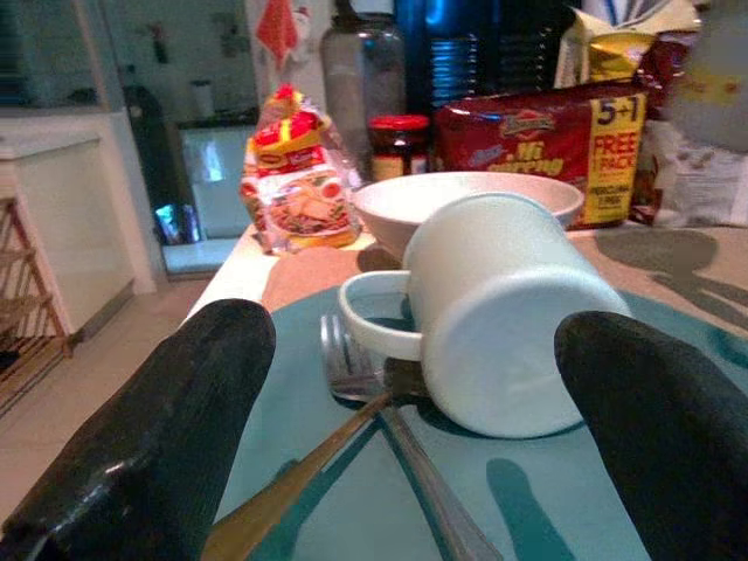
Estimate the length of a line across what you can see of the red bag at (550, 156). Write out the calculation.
Real span ≈ 17.9 cm
Opposite edges: (438, 161), (638, 153)
Span in the image = sqrt((638 - 438)^2 + (161 - 153)^2) = 200 px
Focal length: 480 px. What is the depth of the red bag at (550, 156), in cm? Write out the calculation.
Distance = focal length * real span / span in the image = 480 * 17.9 / 200 = 43.0 cm
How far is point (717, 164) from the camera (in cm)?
40.6
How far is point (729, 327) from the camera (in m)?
0.27
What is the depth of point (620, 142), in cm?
41.9
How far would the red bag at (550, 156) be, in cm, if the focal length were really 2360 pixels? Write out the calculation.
Distance = focal length * real span / span in the image = 2360 * 17.9 / 200 = 211.2 cm
